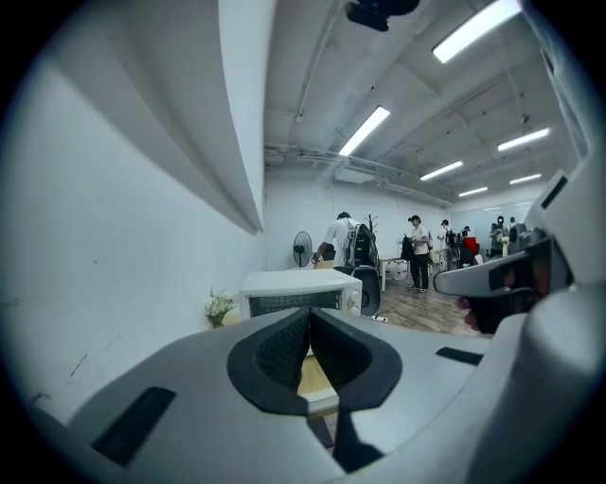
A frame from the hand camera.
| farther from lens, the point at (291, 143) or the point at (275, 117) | the point at (291, 143) |
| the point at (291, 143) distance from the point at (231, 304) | 301 cm |
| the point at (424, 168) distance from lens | 330 cm |
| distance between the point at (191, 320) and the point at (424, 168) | 549 cm |
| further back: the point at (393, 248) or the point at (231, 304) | the point at (393, 248) |
